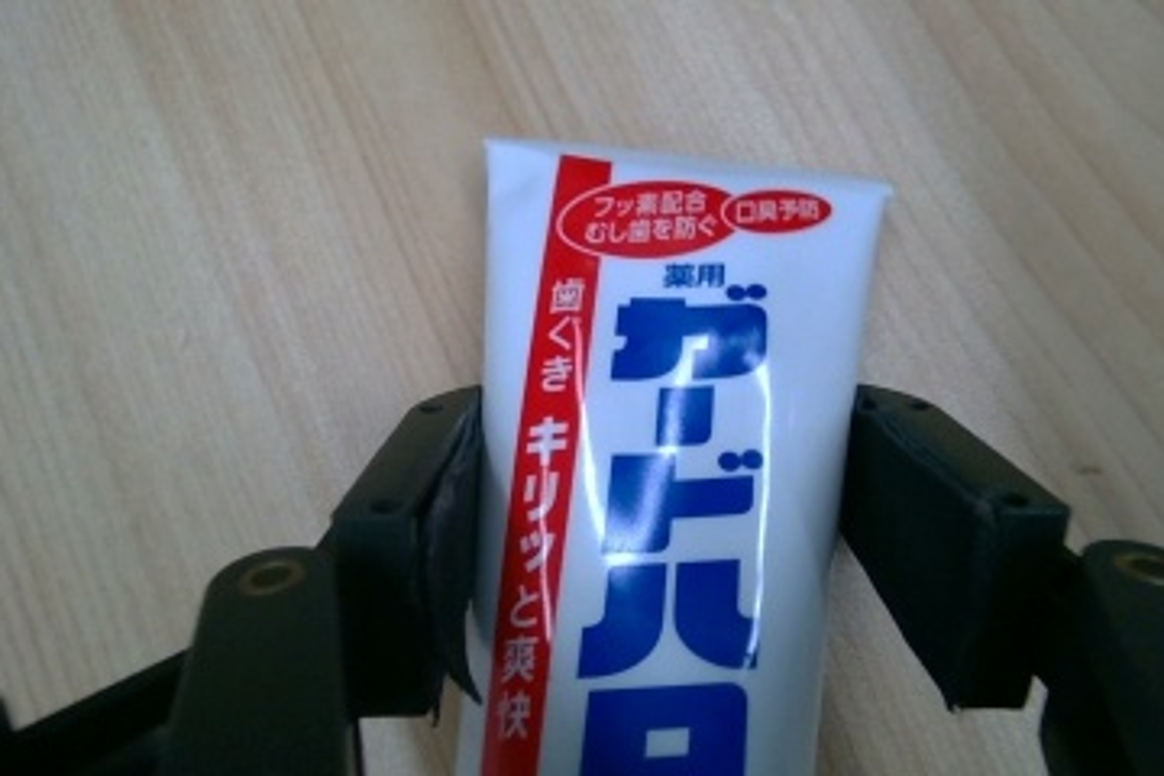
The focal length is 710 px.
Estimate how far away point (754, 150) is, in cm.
11.8
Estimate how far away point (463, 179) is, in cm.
11.6
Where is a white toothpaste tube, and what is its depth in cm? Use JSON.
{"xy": [680, 266], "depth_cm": 8.3}
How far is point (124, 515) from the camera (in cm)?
10.6
